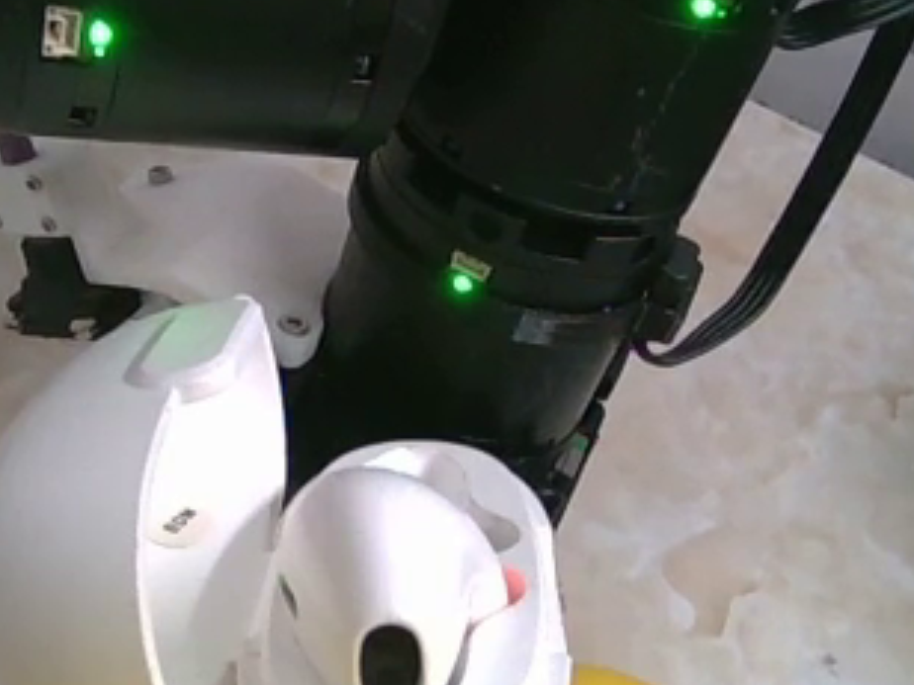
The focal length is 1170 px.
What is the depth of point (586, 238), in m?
0.190
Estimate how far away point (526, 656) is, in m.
0.071
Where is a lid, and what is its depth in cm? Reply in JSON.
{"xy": [126, 502], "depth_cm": 6.4}
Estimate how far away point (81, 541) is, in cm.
6.3
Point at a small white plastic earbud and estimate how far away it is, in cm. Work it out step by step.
Location: (390, 573)
Edges: (318, 675), (440, 493)
Apparent size = √((440 - 318)² + (675 - 493)²) = 219 px
Real size ≈ 1.3 cm
Depth = focal length · real size / apparent size = 1170 · 1.3 / 219 = 6.9 cm
